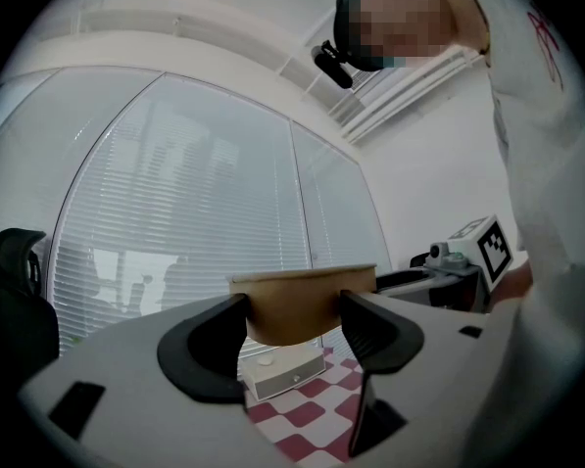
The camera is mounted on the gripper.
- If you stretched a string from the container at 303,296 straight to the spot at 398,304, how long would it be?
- 2.1 inches
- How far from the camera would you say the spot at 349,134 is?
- 68.4 inches
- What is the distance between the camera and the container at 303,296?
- 3.5 inches
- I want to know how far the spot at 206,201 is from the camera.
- 21.6 inches
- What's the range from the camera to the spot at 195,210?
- 20.3 inches
